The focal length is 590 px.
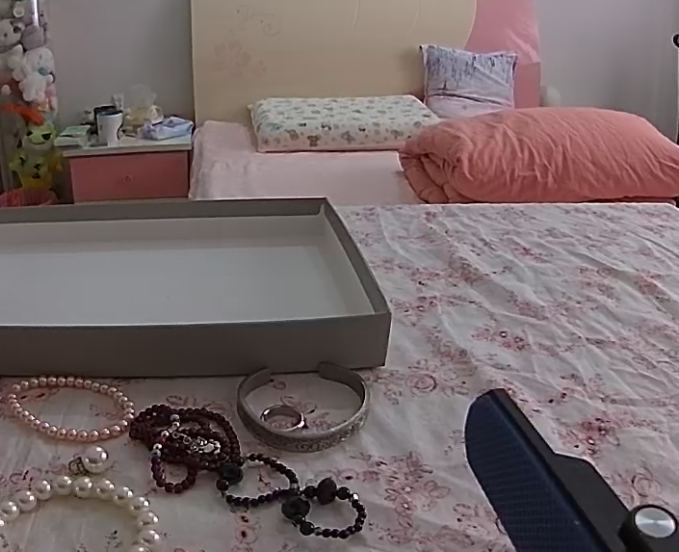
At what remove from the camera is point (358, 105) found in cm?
217.2

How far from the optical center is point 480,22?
7.632ft

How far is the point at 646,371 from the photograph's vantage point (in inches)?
13.31

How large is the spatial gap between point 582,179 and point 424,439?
118.2cm

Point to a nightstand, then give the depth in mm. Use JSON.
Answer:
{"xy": [124, 172], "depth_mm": 2012}

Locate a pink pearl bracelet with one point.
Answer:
(69, 407)

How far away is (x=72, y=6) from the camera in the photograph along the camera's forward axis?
6.634 feet

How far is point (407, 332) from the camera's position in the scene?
377mm

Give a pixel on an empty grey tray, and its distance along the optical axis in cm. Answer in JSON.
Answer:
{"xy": [117, 348], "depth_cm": 29.9}

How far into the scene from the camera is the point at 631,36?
255.6 centimetres

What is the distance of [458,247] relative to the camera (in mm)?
508

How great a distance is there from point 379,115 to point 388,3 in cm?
55.3

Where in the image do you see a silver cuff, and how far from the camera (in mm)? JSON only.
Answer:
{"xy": [291, 423], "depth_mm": 291}

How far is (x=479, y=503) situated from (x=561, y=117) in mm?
1384

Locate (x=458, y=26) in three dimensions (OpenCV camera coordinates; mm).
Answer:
(536, -1023, 2317)

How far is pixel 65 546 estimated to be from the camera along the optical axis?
0.203 m

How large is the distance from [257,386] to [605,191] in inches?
48.60

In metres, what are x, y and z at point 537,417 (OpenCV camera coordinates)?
(0.106, 0.074, 0.296)

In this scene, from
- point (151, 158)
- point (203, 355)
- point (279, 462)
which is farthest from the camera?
point (151, 158)

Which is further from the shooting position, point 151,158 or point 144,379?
point 151,158

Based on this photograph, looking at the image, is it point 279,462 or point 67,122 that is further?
point 67,122

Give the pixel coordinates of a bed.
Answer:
(414, 157)

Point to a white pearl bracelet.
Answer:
(69, 536)
